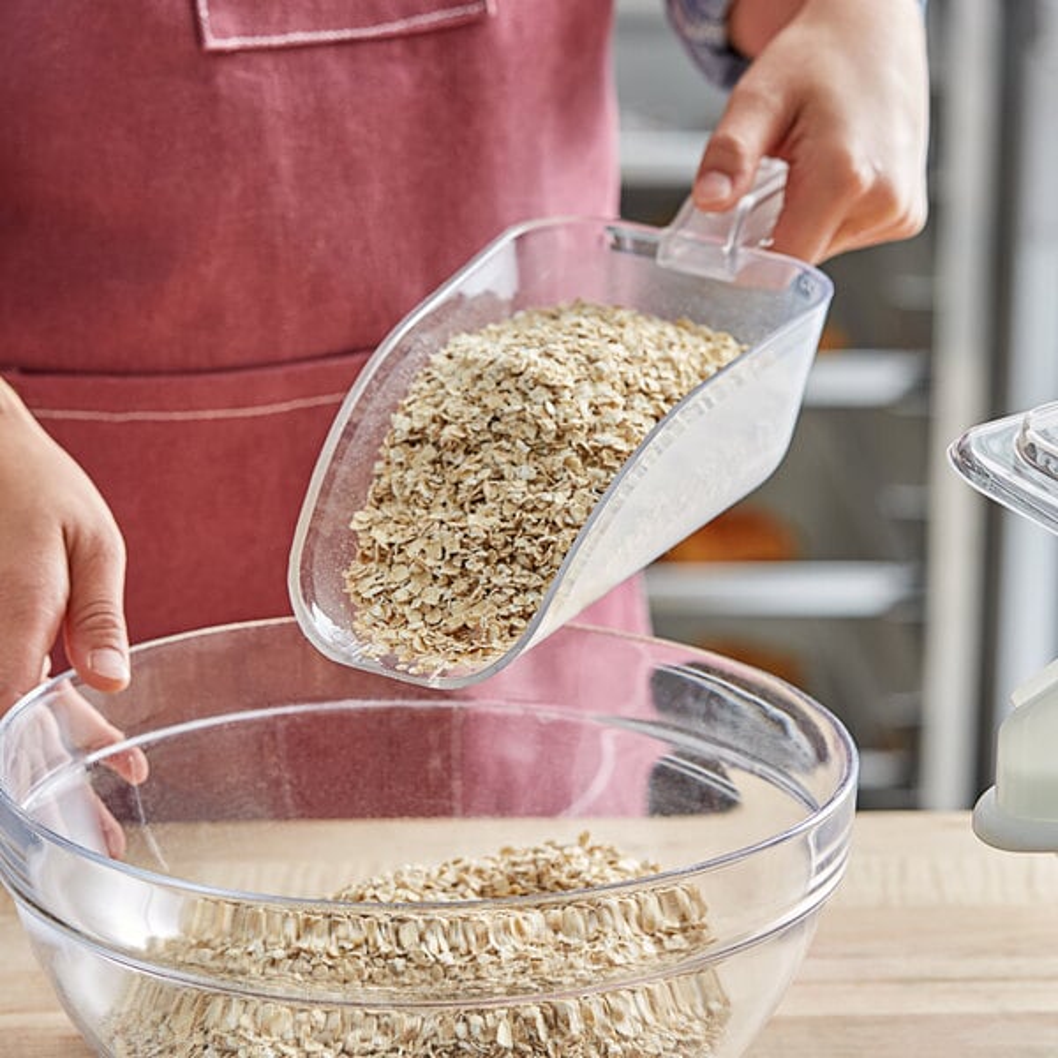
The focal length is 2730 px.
Prompt: check: width of the clear plastic scoop at pixel 665,457 < 20 cm?
A: No
B: Yes
Response: B

Prompt: Need depth of the clear plastic scoop at pixel 665,457 from the camera.
A: 79.7 cm
B: 153.6 cm
Response: A

